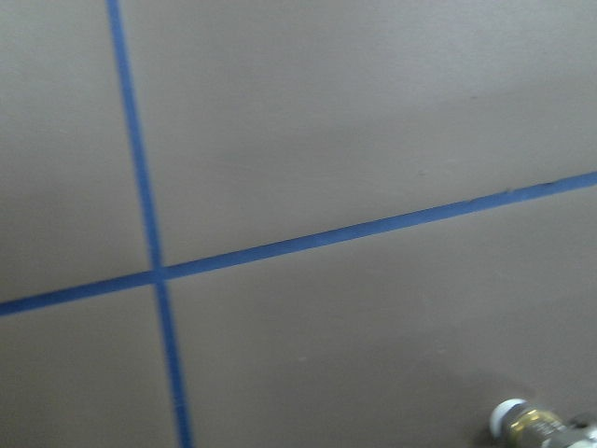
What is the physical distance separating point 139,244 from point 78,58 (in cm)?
15.3

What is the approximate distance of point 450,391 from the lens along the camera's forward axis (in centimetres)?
31.6

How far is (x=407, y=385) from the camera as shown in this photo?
1.035ft

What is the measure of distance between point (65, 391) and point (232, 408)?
120 millimetres

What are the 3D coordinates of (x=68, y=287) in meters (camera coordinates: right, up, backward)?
(-0.169, -0.044, -0.318)

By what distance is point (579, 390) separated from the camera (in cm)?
31.7

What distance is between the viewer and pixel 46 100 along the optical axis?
332mm

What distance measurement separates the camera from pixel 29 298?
31.6 cm

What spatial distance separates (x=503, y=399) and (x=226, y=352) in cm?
20.5

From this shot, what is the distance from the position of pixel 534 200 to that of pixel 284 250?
0.195m

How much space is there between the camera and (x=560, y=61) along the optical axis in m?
0.345

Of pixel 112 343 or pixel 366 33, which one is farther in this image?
pixel 366 33

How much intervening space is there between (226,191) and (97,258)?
0.106 meters

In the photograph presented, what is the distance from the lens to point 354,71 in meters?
0.340

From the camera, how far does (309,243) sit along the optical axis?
12.81 inches

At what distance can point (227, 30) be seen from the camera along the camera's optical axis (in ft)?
1.119

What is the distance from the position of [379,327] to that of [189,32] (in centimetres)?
27.0

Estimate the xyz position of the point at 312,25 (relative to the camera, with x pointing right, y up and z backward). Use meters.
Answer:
(0.010, 0.159, -0.343)

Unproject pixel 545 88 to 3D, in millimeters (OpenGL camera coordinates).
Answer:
(195, 109, -342)

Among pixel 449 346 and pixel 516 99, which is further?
pixel 516 99
